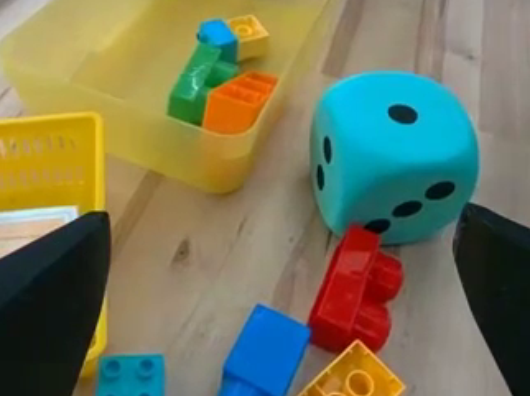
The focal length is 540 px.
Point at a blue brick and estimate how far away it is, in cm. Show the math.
Pixel: (269, 349)
Edges: (226, 360), (286, 390)
Size in the image = sqrt((286 - 226)^2 + (390 - 360)^2) = 67 px
True size: about 3.1 cm
Depth = focal length * true size / size in the image = 540 * 3.1 / 67 = 25.0 cm
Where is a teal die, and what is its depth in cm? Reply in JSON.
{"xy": [392, 133], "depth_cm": 29.3}
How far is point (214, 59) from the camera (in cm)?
41.0
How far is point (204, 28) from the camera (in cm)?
43.1
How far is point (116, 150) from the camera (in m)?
0.363
